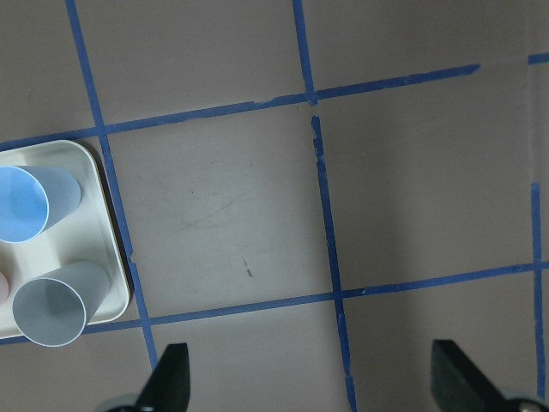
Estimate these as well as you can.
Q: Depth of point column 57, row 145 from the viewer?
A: roughly 45.4 centimetres
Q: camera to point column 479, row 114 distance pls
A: roughly 44.1 centimetres
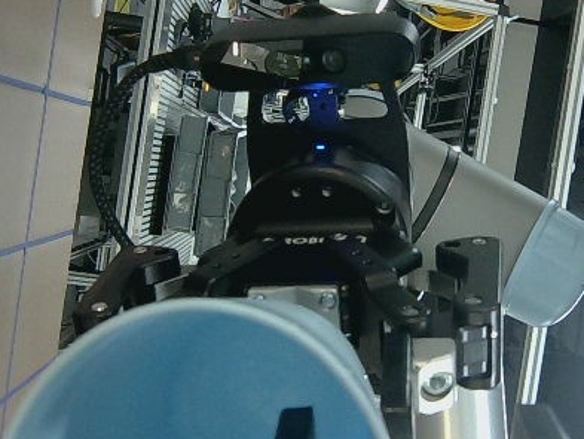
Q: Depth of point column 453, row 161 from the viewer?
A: roughly 37.5 centimetres
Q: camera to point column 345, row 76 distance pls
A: roughly 26.5 centimetres
